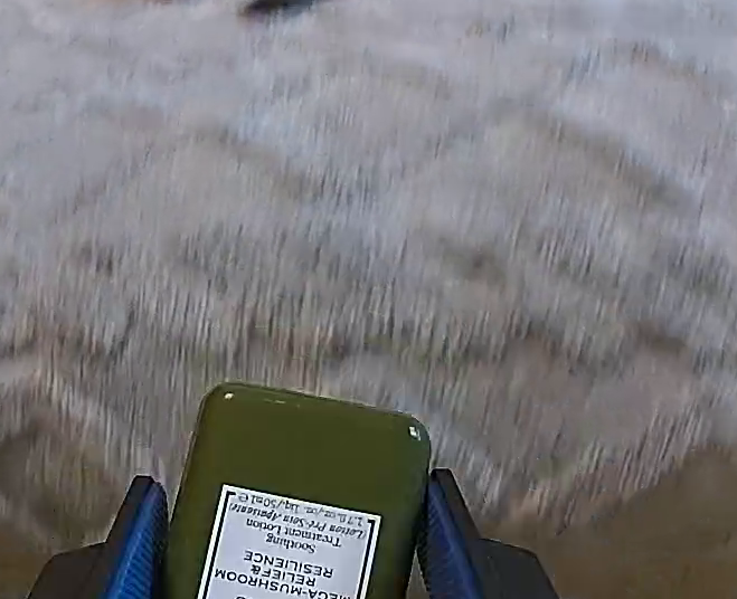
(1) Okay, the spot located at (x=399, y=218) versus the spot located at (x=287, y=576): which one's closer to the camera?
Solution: The nearer one is the spot located at (x=287, y=576).
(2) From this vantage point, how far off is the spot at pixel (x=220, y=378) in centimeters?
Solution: The depth is 18 centimetres.
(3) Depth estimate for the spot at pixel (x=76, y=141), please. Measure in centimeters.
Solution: I'd estimate 23 centimetres.
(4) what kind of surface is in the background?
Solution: A fluffy, pale grey-white textile, like a shaggy rug or blanket, with faint darker patterning.
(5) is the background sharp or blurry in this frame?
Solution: It's blurry, with streaks that look like motion blur.
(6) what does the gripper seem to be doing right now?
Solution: It seems to be holding a green lotion bottle between its jaws and carrying it.
